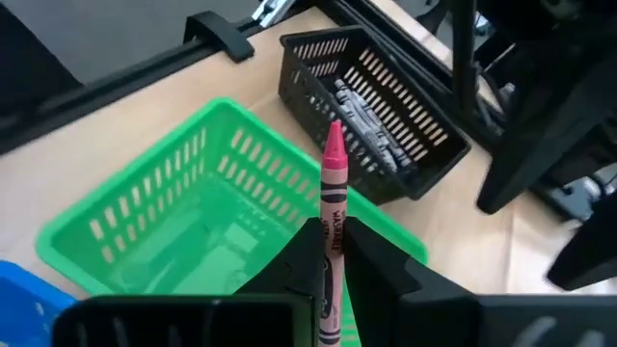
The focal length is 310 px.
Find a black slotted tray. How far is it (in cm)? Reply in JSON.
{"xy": [371, 106], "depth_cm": 31.5}
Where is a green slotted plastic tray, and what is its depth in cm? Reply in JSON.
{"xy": [116, 226], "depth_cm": 14.0}
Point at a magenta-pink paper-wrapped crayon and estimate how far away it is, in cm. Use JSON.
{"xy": [332, 188], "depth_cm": 9.7}
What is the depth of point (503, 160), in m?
0.14
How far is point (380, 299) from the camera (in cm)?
7.1
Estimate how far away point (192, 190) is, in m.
0.19
